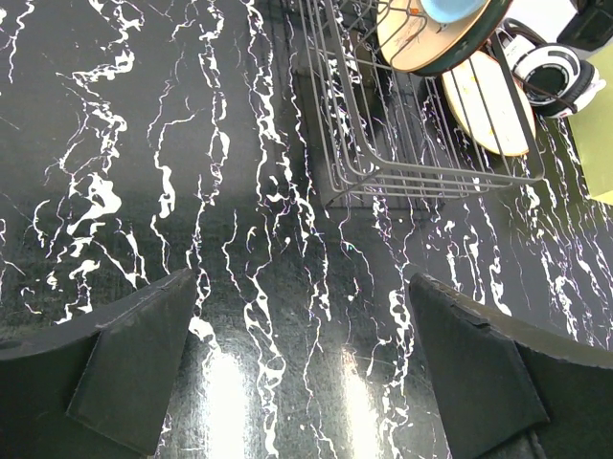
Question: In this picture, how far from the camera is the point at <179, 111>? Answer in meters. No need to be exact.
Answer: 0.38

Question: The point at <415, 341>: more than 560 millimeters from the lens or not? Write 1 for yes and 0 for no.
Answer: 0

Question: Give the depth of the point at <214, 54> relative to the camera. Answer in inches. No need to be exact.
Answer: 17

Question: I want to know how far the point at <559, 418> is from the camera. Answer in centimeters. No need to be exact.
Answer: 6

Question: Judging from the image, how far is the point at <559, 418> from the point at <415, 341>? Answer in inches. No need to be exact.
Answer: 15

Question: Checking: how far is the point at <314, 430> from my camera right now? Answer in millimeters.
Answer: 338

